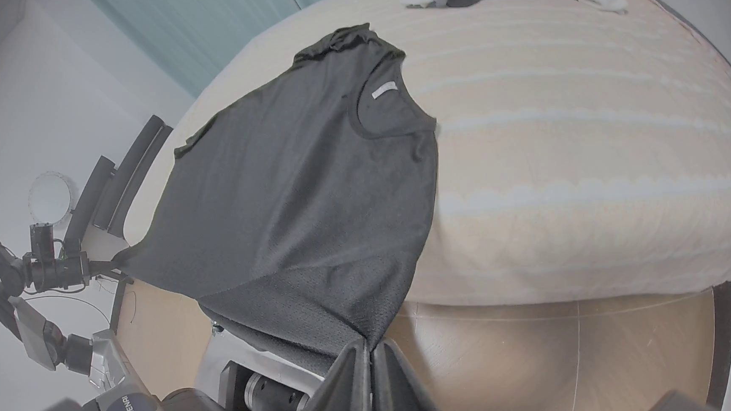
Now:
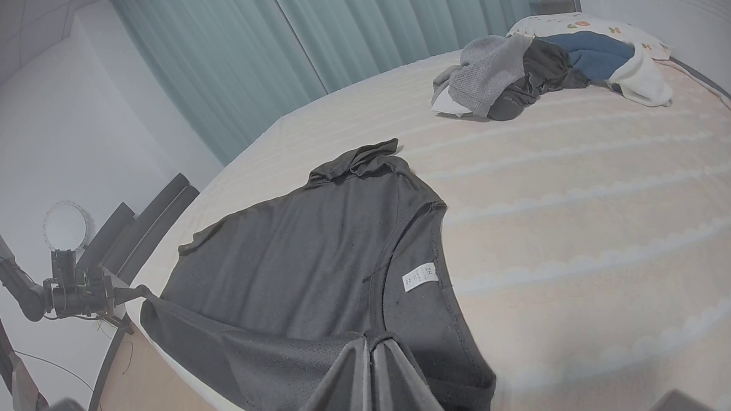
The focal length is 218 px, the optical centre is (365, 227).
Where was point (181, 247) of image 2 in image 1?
[176, 150]
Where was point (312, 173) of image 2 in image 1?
[297, 55]
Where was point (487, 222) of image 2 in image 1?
[435, 58]
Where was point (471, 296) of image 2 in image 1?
[420, 92]
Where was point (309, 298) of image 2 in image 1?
[301, 123]
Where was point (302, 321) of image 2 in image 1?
[297, 137]
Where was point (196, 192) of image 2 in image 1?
[171, 128]
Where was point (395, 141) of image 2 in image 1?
[367, 24]
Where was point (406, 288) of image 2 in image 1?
[374, 96]
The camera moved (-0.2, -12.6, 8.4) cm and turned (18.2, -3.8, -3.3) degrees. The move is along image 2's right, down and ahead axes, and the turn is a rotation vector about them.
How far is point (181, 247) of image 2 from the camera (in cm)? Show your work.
In image 1: (176, 150)
Lens distortion: too large to triangulate
Depth ≈ 45.7 cm
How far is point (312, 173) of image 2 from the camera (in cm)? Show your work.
In image 1: (297, 55)
Lens distortion: too large to triangulate
Depth ≈ 37.9 cm
